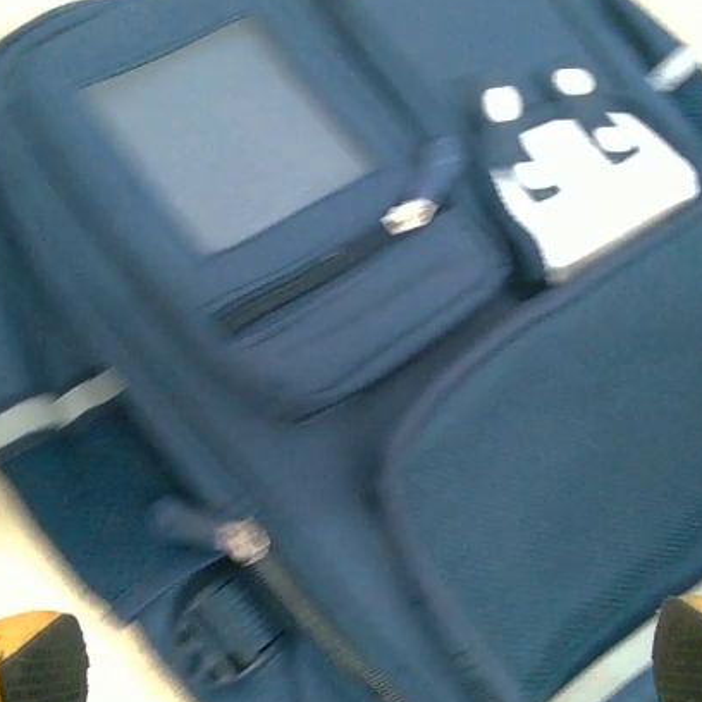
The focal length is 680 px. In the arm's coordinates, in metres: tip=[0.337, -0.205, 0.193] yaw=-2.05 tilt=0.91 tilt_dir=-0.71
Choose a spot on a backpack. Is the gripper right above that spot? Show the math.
Backpack: pixel (386, 322)
Spot straight below the gripper: (250, 671)
Offset right in the image ≈ 0.033 m
Offset up in the image ≈ 0.108 m
Image right, in the arm's axes = (cos(yaw), sin(yaw)) = (cos(-2.05), sin(-2.05)) = (-0.461, -0.887)
Image up, in the arm's axes = (-sin(yaw), cos(yaw)) = (0.887, -0.461)
Move = offset right * image right + offset up * image up = 0.033 * (-0.461, -0.887) + 0.108 * (0.887, -0.461) = (0.081, -0.079) m
Target = tip + move = (0.337, -0.205) + (0.081, -0.079) = (0.418, -0.284) m
Distance to move = sqrt(0.081^2 + (-0.079)^2) = 0.113 m
Lined up (within 0.02 m)? 0.113 >= 0.02, so no
